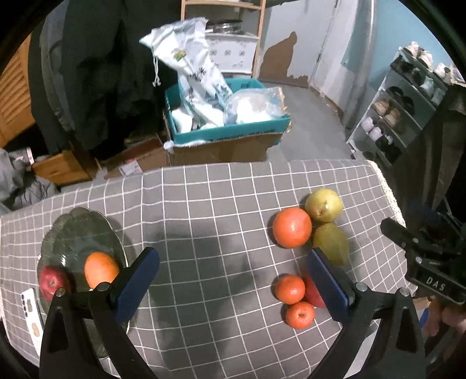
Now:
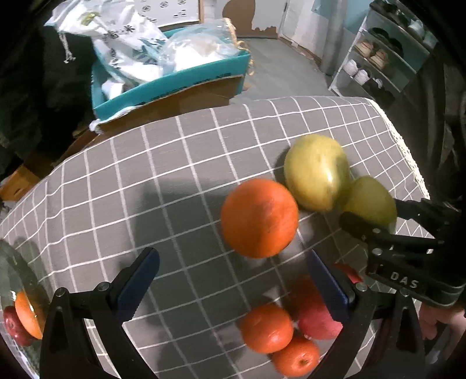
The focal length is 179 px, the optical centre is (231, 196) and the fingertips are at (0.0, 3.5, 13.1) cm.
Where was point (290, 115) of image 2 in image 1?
[313, 173]
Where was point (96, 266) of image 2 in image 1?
[188, 242]
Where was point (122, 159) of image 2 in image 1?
[213, 181]
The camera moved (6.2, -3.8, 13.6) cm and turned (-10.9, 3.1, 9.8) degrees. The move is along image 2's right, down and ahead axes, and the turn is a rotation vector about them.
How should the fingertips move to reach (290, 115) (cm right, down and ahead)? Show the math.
Match in image 1: (313, 173)
Lens distortion: too large to triangulate
Depth by eye: about 21.3 cm
Right of the camera: about 7.8 cm
Down from the camera: about -10.8 cm
From the fingertips = (right, down, depth) - fingertips = (7.8, -10.8, 21.3) - (0.0, 3.5, 13.1) = (7.8, -14.3, 8.2) cm
Is that point where the fingertips would close? no
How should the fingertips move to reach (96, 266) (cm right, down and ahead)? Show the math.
Match in image 1: (188, 242)
Lens distortion: too large to triangulate
Depth by eye: about 13.0 cm
Right of the camera: about -13.5 cm
Down from the camera: about 6.9 cm
From the fingertips = (right, down, depth) - fingertips = (-13.5, 6.9, 13.0) - (0.0, 3.5, 13.1) = (-13.5, 3.4, -0.1) cm
Is that point where the fingertips would close? no
